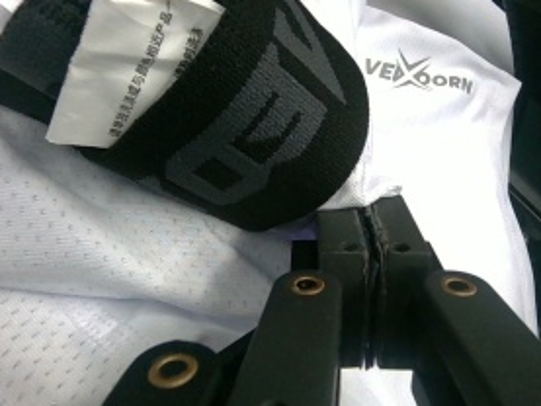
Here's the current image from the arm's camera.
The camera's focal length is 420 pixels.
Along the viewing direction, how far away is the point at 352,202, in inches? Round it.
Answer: 4 in, roughly.
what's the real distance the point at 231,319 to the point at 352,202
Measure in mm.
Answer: 43 mm or so.
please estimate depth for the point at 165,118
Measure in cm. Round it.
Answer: Somewhere near 7 cm.
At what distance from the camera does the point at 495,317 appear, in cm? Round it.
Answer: Close to 6 cm.
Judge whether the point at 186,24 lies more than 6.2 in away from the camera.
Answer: no
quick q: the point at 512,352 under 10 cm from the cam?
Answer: yes
